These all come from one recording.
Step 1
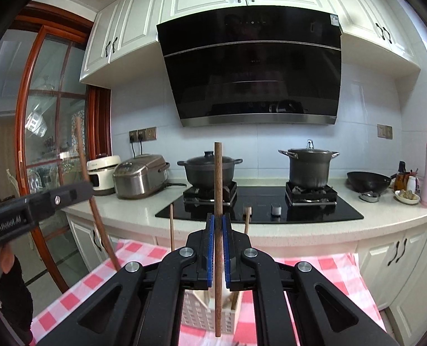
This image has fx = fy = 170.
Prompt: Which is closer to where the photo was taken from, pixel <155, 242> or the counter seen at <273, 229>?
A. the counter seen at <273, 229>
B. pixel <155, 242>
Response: A.

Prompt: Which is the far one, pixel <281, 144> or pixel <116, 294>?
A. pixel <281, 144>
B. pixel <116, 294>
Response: A.

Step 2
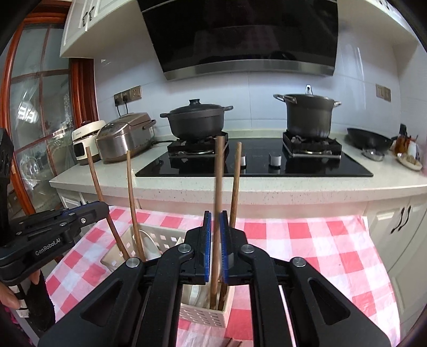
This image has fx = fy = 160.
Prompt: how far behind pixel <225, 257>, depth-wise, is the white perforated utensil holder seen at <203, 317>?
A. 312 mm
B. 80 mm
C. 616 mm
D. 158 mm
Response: B.

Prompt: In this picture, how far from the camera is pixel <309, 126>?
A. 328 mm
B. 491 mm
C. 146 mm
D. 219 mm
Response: B.

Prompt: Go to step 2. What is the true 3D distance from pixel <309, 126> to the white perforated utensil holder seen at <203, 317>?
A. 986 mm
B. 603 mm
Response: B.

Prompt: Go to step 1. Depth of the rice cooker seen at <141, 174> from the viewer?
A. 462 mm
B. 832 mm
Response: B.

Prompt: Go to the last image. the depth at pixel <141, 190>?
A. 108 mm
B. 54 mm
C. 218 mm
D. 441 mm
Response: D.

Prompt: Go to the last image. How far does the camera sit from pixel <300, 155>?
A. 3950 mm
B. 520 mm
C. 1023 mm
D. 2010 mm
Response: B.

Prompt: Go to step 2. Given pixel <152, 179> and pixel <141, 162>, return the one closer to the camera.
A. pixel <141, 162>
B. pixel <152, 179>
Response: B.

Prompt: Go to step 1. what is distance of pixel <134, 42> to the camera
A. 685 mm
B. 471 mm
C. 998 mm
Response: A.

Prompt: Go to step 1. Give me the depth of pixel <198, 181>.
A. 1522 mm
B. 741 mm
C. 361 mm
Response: B.

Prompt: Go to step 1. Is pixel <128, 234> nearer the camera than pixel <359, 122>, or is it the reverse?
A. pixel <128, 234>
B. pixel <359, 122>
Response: A.

